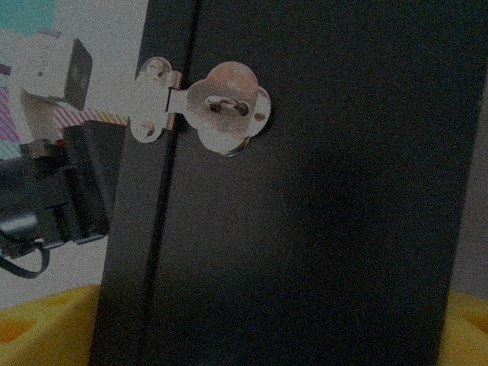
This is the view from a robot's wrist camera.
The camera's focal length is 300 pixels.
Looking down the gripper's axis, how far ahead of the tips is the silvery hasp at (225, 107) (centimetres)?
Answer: 1.7 centimeters
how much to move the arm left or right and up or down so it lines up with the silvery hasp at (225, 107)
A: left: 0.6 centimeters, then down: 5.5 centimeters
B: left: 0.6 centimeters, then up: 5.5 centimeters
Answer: B
